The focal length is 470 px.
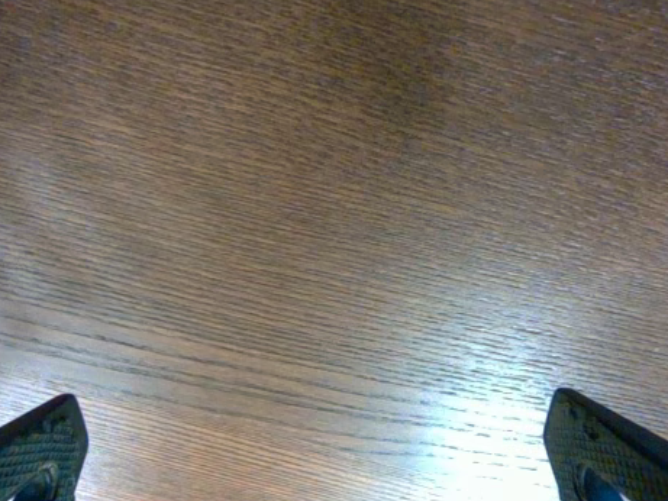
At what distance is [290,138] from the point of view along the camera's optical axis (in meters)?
0.134

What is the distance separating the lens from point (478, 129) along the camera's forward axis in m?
0.131

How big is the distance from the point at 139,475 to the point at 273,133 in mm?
147

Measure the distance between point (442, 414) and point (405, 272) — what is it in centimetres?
5.7

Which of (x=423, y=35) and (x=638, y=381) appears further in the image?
(x=638, y=381)

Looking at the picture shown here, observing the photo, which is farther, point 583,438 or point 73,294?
point 73,294

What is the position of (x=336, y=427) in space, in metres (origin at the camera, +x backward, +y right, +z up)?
(-0.171, 0.001, -0.065)

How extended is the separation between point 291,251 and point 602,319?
3.94 inches

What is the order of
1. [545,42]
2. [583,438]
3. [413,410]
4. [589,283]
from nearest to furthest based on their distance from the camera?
[583,438]
[545,42]
[589,283]
[413,410]

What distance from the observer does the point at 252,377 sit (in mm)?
165

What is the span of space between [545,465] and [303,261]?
0.118 metres

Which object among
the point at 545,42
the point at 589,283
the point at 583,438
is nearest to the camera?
the point at 583,438

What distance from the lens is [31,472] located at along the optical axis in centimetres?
7.6

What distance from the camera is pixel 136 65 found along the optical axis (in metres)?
0.128

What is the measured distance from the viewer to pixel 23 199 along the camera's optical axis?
0.472 feet

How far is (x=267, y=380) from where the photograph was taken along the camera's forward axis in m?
0.165

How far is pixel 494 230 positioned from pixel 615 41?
57 mm

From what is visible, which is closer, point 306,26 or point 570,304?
point 306,26

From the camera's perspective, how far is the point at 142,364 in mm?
165

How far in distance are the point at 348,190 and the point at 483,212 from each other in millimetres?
40

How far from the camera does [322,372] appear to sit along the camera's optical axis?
163mm

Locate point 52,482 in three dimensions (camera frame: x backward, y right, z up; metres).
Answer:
(-0.082, -0.050, -0.042)

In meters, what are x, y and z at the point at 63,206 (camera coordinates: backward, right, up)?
(-0.144, -0.085, 0.014)
